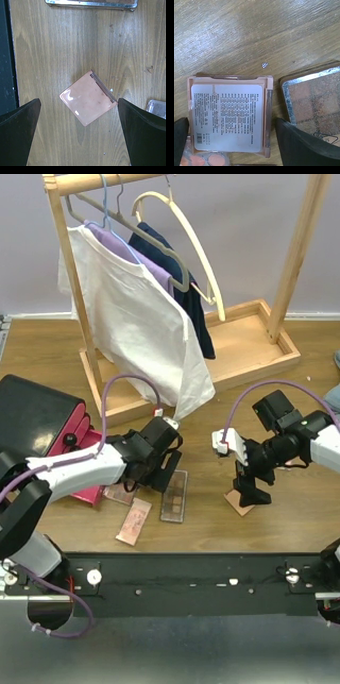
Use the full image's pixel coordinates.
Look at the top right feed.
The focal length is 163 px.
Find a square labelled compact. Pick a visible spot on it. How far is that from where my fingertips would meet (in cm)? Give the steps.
Where the fingertips would meet: at (231, 121), depth ≈ 14.9 cm
Square labelled compact: at (228, 103), depth ≈ 13.0 cm
Ahead = object depth − fingertip depth = 13.0 − 14.9 = -1.9 cm
Right of the fingertips ≈ -0.1 cm
Down from the fingertips ≈ -1.7 cm
Straight-line distance = √(ahead² + right² + down²) = √((-1.9)² + (-0.1)² + (-1.7)²) = 2.6 cm
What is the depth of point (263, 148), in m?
0.139
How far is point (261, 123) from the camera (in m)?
0.132
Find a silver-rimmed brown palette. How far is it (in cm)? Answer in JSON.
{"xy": [319, 109], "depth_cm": 13.6}
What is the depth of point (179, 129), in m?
0.127
